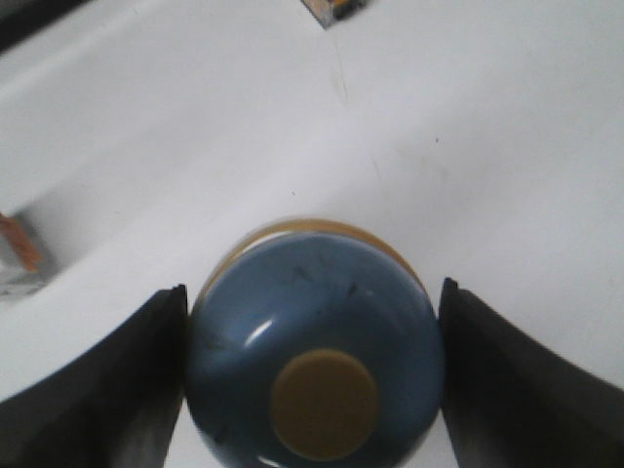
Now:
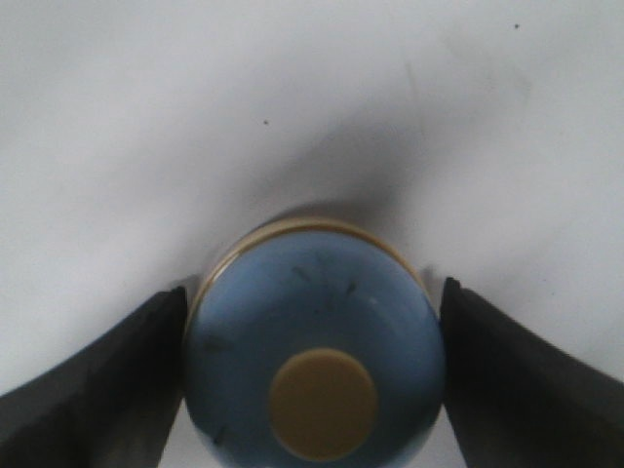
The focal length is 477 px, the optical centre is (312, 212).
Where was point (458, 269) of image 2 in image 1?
hidden
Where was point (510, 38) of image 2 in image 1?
[433, 146]
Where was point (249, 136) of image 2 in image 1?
[284, 202]
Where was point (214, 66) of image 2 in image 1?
[266, 164]
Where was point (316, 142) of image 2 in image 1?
[323, 205]
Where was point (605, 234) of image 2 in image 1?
[496, 259]
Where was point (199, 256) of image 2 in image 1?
hidden
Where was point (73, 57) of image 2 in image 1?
[189, 160]
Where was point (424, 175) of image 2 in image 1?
[386, 224]
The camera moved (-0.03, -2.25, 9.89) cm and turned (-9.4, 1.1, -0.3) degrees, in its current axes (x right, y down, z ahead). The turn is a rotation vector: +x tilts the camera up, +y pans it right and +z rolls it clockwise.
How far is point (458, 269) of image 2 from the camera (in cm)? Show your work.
Same point in image 1: hidden, so can't triangulate
Depth by eye: about 14.0 cm
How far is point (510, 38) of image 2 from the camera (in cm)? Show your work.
Same point in image 1: (433, 146)
Lens distortion: small
Without the rotation = (433, 146) rotated by (9.4, -1.1, 0.3) degrees = (428, 65)
Shift in x = 428 - 510 = -82 px
Pixels from centre = 428 - 312 = 116 px
Depth = (focal length * move right - pixels from centre * move ahead) / shift = (477 * (-0.03) - 116 * 9.89) / (-82) = (-14.31 - 1147.24) / (-82) = -1161.55 / (-82) = 14.2 cm
